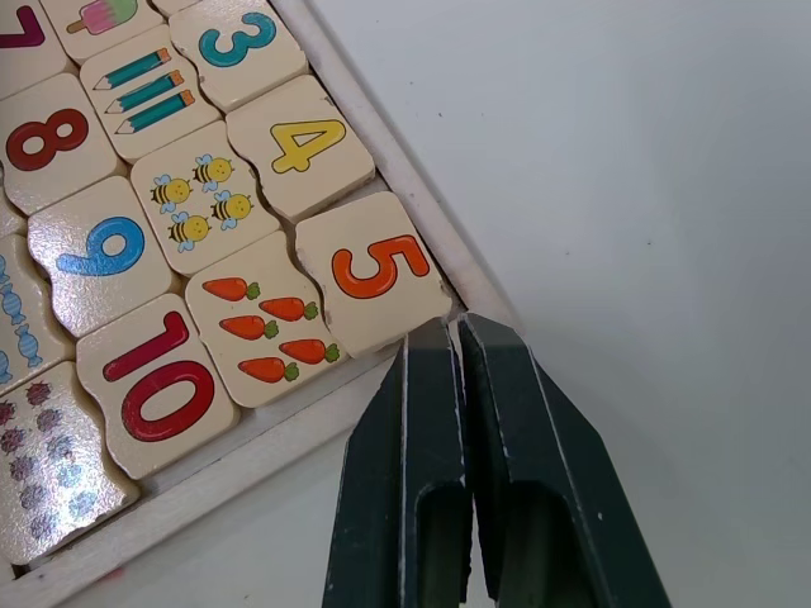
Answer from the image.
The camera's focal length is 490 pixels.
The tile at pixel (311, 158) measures 2.5 centimeters across.
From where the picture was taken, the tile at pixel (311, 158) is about 12.3 centimeters away.
